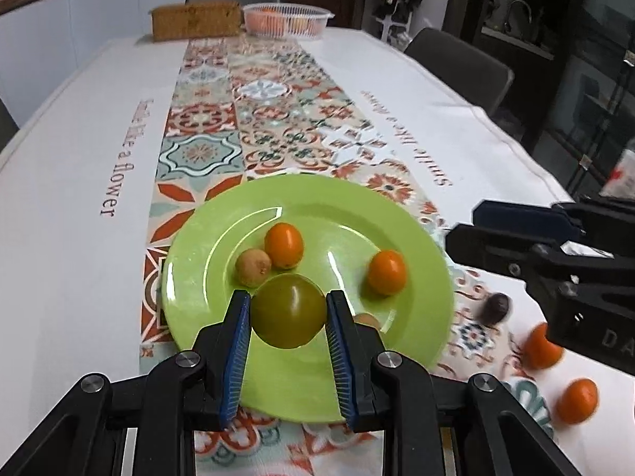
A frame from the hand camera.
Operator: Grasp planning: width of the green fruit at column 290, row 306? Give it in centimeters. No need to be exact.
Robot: about 3 cm
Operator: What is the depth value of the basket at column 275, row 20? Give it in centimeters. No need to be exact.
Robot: about 76 cm
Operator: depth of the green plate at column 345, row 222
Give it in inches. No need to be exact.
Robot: about 11 in
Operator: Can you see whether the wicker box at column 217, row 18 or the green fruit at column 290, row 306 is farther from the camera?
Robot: the wicker box
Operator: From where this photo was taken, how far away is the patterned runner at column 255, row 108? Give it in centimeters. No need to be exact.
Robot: about 45 cm
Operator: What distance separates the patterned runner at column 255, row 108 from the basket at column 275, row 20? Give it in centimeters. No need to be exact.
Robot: about 48 cm
